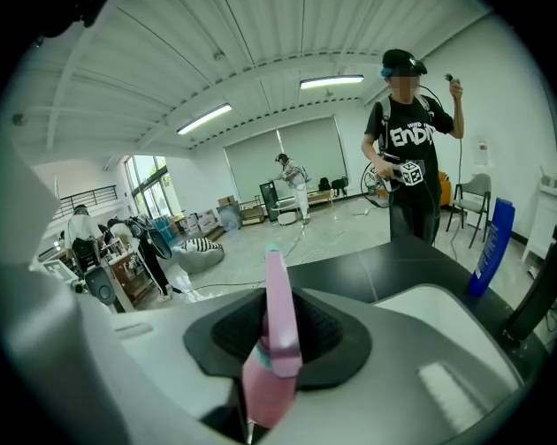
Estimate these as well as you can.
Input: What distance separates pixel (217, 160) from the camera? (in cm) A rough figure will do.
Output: Close to 387 cm.
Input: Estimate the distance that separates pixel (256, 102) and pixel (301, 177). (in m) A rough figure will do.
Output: I'd say 2.09 m.
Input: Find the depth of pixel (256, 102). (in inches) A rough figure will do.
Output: About 97 in from the camera.
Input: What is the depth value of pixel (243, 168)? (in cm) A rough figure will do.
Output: The depth is 399 cm.
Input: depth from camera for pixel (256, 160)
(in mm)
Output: I'd say 3888 mm.
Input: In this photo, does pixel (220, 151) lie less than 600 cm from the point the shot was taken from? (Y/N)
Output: Y
